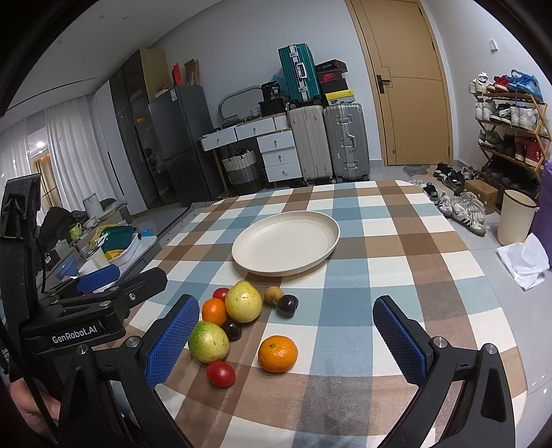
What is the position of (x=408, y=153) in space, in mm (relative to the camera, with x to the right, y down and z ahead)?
(1414, -986, 2021)

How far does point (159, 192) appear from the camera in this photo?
2.609 m

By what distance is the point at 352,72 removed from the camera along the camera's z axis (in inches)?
65.06

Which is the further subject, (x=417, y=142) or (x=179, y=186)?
(x=179, y=186)

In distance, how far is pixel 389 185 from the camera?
0.562 m

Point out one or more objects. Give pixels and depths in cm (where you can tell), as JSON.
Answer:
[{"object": "green guava", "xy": [208, 342], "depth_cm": 19.7}, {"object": "bin", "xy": [516, 222]}, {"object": "empty cream plate", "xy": [286, 243], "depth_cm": 40.3}, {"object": "yellow guava", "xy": [243, 301], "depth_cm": 24.4}]

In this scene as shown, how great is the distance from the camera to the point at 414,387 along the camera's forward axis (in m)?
0.140

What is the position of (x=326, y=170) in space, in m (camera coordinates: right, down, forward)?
(0.376, -0.644, 1.901)

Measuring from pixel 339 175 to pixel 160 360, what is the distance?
2.008 m

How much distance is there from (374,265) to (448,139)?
2.591 m

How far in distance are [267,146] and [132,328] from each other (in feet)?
6.299

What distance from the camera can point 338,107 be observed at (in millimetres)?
1530

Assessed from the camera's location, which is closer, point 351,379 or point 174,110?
point 351,379

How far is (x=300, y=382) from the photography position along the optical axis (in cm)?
18.1

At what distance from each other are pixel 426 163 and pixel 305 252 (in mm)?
2495

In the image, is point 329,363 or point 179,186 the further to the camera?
point 179,186

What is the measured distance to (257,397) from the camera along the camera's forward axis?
6.80 inches

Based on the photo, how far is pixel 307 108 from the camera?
1.600 m
